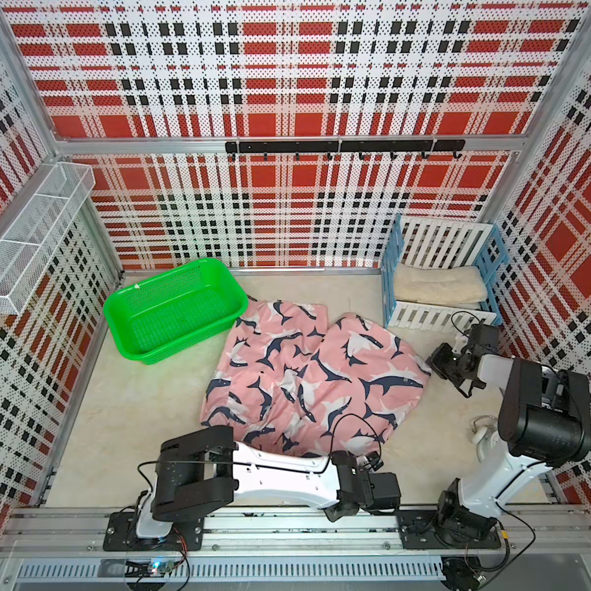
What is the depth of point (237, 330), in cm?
100.6
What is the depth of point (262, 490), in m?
0.456
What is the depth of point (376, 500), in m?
0.582
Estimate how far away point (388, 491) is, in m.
0.586
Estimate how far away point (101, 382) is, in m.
0.978
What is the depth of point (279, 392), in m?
0.935
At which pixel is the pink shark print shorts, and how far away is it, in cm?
(282, 375), 96.7 cm
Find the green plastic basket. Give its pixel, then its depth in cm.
(160, 317), 111.0 cm
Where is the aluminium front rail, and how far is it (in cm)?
(228, 532), 75.9 cm
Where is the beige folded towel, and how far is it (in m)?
(412, 283), 1.142 m
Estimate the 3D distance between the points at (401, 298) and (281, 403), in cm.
47.9
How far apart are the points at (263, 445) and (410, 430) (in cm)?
37.2
